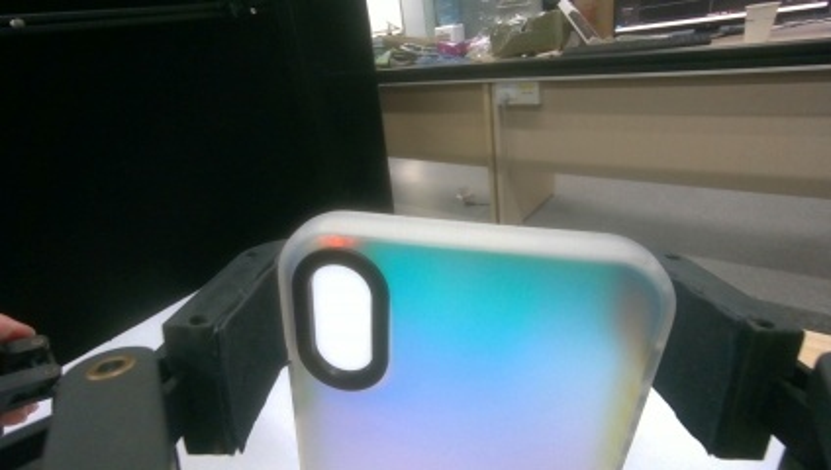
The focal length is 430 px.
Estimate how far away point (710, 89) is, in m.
1.24
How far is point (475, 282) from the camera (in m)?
0.07
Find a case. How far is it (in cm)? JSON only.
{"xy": [490, 343], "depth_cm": 7.9}
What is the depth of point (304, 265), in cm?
7.7
